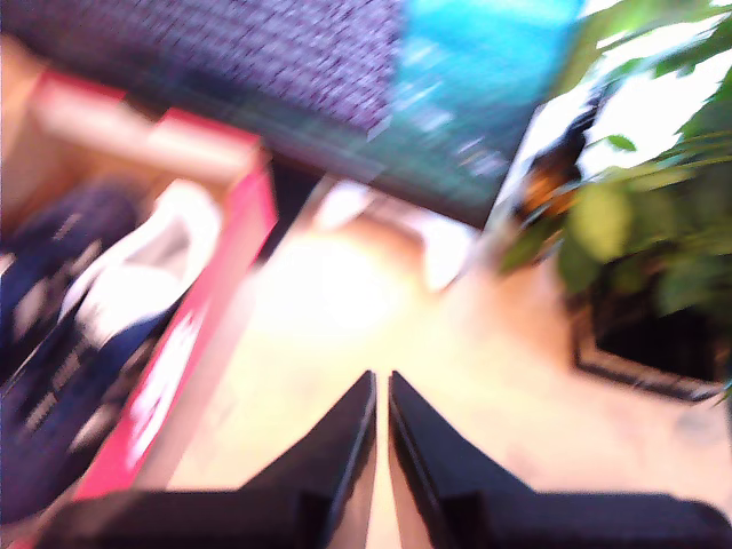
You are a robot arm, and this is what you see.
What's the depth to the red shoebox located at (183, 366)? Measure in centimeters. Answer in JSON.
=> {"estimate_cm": 40.2}
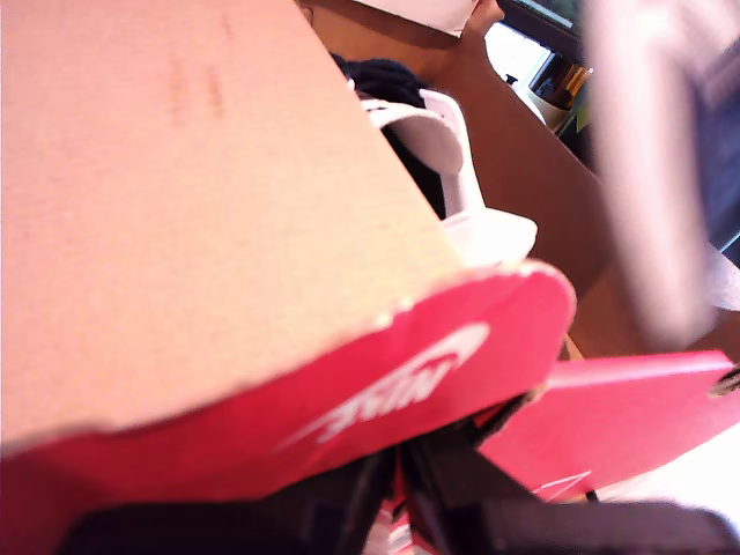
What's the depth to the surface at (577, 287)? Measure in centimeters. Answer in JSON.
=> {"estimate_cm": 32.7}
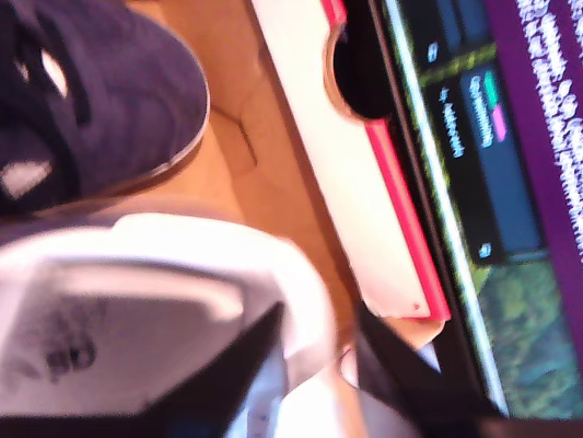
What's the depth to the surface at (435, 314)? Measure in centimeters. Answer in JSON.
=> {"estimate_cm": 20.0}
